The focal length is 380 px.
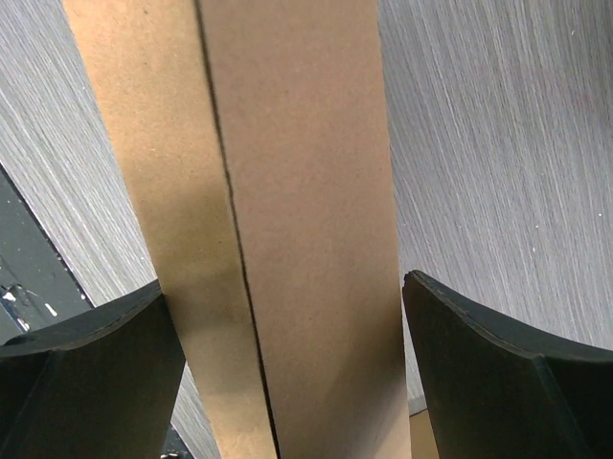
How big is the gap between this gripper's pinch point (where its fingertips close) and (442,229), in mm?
206

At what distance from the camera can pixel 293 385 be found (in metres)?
0.102

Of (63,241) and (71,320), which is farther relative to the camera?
(63,241)

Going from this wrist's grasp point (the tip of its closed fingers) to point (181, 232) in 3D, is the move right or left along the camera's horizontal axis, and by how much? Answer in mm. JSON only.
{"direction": "left", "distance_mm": 28}

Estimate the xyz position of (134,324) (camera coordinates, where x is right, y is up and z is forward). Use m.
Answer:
(-0.043, -0.024, 0.093)

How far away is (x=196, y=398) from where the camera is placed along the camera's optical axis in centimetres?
34.8

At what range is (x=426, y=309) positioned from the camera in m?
0.121

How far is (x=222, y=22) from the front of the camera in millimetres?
70

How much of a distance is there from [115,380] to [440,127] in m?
0.281

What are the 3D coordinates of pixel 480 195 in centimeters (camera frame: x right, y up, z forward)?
(14.4, 2.8, 31.2)

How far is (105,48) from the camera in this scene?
0.080 metres

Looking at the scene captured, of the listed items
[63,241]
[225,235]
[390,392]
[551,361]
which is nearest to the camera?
[551,361]

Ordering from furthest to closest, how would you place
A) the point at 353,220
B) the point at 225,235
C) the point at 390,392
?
the point at 390,392, the point at 353,220, the point at 225,235

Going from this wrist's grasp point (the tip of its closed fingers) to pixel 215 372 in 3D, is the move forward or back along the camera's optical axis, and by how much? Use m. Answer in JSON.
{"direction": "back", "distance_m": 0.039}

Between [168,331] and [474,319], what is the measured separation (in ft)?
0.288

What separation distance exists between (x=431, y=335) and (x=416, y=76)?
0.226 meters

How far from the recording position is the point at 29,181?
0.281m

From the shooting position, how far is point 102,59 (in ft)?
0.268

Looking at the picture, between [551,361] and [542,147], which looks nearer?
[551,361]

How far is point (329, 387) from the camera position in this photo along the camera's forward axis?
11.2cm

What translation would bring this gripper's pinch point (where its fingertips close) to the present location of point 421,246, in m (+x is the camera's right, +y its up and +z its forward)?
(0.100, 0.003, 0.172)

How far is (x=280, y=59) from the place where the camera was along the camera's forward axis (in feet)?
0.267

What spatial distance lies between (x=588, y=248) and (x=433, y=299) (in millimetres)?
307

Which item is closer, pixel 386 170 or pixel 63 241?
pixel 386 170

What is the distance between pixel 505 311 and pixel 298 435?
0.997 feet

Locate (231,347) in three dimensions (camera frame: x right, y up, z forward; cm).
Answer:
(-2.0, -3.2, 10.0)

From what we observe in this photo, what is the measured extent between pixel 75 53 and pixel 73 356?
0.268 meters
